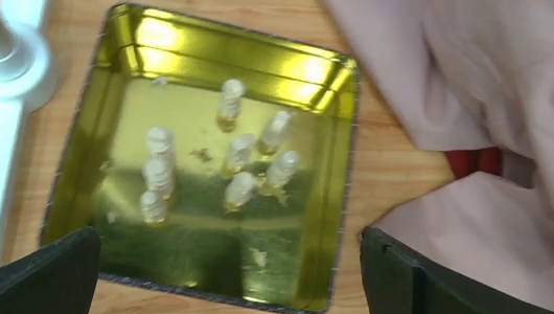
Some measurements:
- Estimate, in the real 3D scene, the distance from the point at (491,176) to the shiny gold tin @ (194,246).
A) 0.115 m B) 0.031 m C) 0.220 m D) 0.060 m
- C
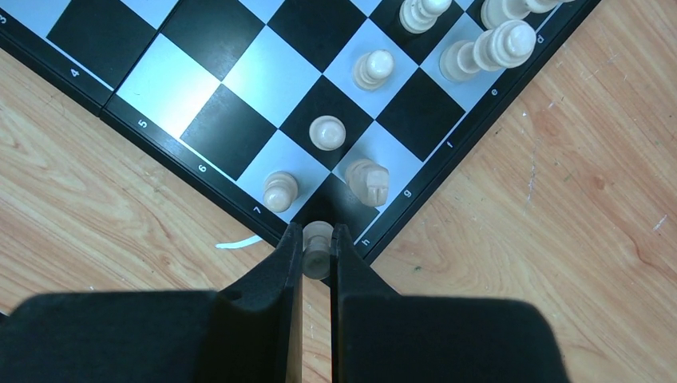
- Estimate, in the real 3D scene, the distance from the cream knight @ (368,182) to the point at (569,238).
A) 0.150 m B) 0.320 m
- A
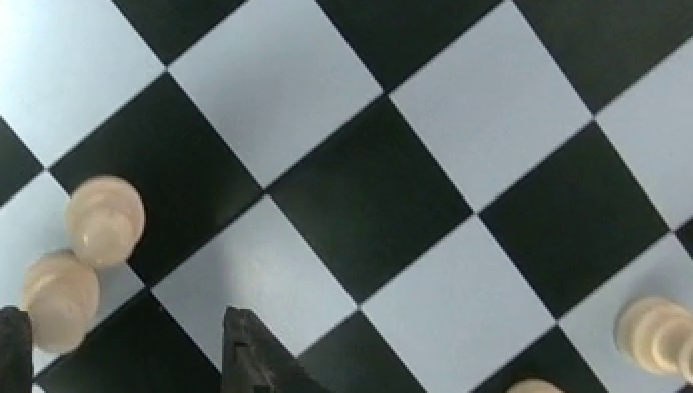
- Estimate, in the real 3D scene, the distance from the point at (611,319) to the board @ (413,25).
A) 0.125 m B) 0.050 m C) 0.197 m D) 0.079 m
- D
